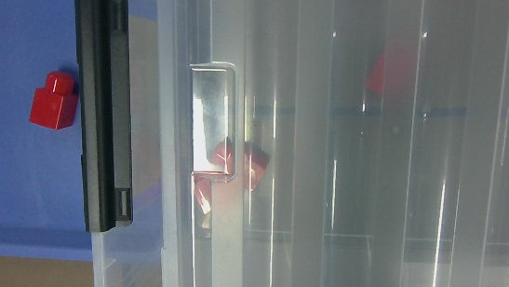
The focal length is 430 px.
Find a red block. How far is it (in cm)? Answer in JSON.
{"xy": [54, 101], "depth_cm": 45.7}
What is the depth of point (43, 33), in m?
0.46
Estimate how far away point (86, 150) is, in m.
0.31
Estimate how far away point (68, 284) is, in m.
0.52
